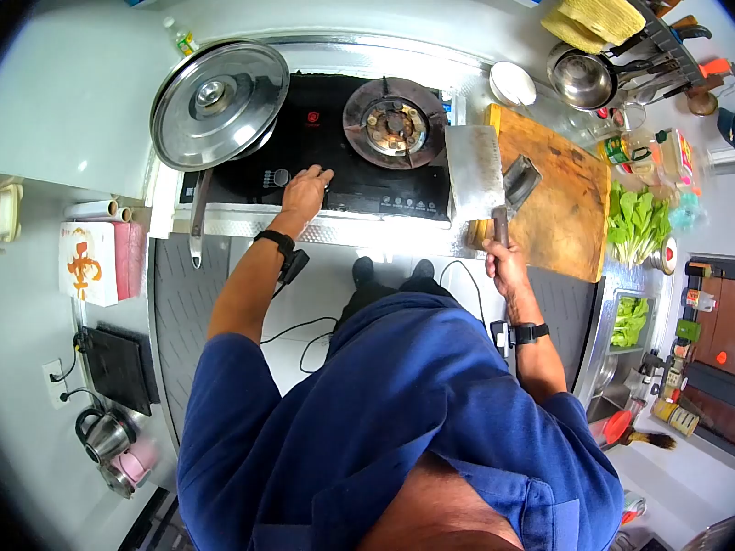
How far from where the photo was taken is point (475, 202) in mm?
494

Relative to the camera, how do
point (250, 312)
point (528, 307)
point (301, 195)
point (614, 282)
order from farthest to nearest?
point (614, 282) → point (301, 195) → point (528, 307) → point (250, 312)

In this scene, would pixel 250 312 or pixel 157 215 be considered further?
pixel 157 215

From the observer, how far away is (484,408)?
0.739ft

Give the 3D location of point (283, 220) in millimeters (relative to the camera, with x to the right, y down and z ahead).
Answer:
(-154, -100, 491)

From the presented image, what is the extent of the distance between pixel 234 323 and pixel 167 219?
51.0cm

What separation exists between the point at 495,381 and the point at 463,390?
46mm

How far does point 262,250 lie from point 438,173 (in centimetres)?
45.2

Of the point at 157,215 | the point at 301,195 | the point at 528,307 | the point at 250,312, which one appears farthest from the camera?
the point at 157,215

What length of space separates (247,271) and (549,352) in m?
0.505

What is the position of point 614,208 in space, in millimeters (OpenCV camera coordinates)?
(779, -209, 616)

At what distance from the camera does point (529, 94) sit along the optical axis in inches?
22.50

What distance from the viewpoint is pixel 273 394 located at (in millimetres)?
279

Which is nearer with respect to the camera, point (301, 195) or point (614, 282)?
point (301, 195)

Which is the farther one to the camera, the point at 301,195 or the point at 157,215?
the point at 157,215

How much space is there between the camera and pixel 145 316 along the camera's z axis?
62.6 centimetres

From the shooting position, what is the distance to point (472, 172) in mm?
488

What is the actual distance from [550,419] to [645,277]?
3.429 ft

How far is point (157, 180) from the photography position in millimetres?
596

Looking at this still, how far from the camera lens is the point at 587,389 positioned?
734 millimetres

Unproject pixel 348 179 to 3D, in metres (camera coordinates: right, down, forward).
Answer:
(-0.046, -0.221, 0.627)

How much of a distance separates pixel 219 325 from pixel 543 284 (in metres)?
1.290

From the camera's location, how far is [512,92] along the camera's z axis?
59.7 cm
